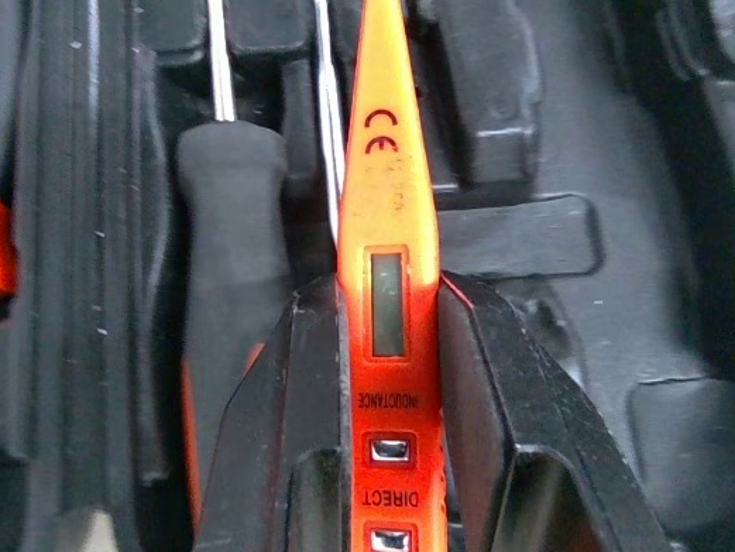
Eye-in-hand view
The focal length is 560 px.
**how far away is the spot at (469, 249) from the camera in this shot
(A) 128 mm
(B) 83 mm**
(A) 128 mm

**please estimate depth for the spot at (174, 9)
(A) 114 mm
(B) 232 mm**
(A) 114 mm

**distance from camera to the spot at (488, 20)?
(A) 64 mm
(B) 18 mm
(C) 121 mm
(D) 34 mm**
(C) 121 mm

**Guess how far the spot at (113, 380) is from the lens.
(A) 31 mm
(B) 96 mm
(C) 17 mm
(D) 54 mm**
(B) 96 mm

